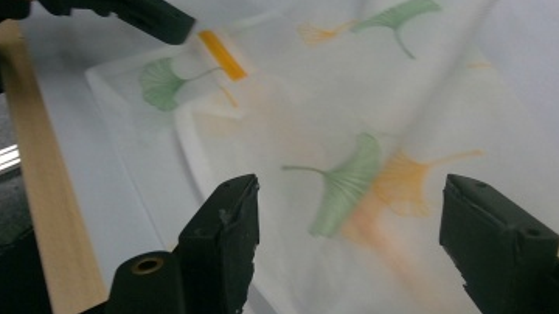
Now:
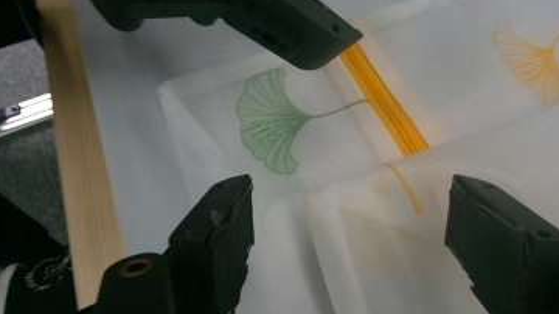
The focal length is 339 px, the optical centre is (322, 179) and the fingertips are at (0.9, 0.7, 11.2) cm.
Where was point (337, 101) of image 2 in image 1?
[204, 70]
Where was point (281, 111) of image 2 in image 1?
[168, 80]
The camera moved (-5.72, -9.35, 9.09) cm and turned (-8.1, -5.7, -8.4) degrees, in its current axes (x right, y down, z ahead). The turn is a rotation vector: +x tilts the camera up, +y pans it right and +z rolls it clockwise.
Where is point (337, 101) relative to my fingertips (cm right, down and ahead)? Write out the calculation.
In image 1: (204, 70)
Lens distortion: small
Without the rotation = (204, 70) rotated by (8.1, 5.7, 8.4) degrees = (256, 4)
Shift in y = 4 − 101 = -97 px
Pixels from centre = 4 − 179 = -175 px
Depth = (focal length × move down − pixels from centre × move ahead) / shift = (339 × (-9.35) − (-175) × 9.09) / (-97) = (-3169.65 − (-1590.75)) / (-97) = -1578.9 / (-97) = 16.3 cm
Right of the camera = (x − centre x) × depth / focal length = (337 − 322) × 16.3 / 339 = 0.7 cm
Down from the camera = (y − centre y) × depth / focal length = (101 − 179) × 16.3 / 339 = -3.8 cm
Offset = (right, down, depth) − fingertips = (0.7, -3.8, 16.3) − (0.9, 0.7, 11.2) = (-0.2, -4.5, 5.1) cm
Between the fingers? no
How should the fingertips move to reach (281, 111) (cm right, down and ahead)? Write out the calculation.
In image 1: (168, 80)
Lens distortion: small
Without the rotation = (168, 80) rotated by (8.1, 5.7, 8.4) degrees = (219, 11)
Shift in y = 11 − 111 = -100 px
Pixels from centre = 11 − 179 = -168 px
Depth = (focal length × move down − pixels from centre × move ahead) / shift = (339 × (-9.35) − (-168) × 9.09) / (-100) = (-3169.65 − (-1527.12)) / (-100) = -1642.53 / (-100) = 16.4 cm
Right of the camera = (x − centre x) × depth / focal length = (281 − 322) × 16.4 / 339 = -2.0 cm
Down from the camera = (y − centre y) × depth / focal length = (111 − 179) × 16.4 / 339 = -3.3 cm
Offset = (right, down, depth) − fingertips = (-2.0, -3.3, 16.4) − (0.9, 0.7, 11.2) = (-2.9, -4.0, 5.2) cm
Between the fingers? no
